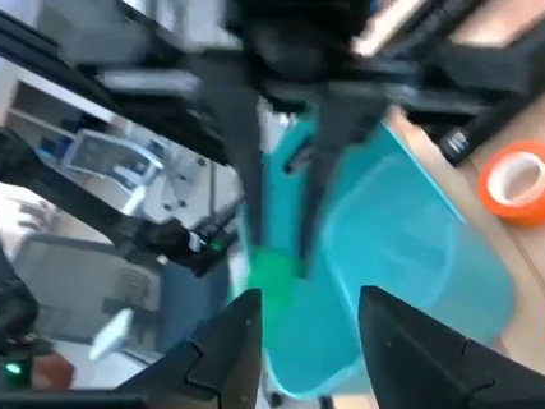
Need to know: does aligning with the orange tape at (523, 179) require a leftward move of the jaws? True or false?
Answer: False.
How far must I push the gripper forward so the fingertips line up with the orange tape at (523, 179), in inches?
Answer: About 9.4 inches.
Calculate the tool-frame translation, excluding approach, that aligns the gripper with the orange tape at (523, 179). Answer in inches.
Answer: Right by 7.8 inches, down by 0.9 inches.
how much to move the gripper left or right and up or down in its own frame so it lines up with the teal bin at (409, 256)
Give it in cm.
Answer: Right by 12.7 centimetres, down by 11.1 centimetres.
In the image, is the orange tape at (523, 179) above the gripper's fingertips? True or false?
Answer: True.
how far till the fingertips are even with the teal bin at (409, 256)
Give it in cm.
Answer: About 28.4 centimetres.
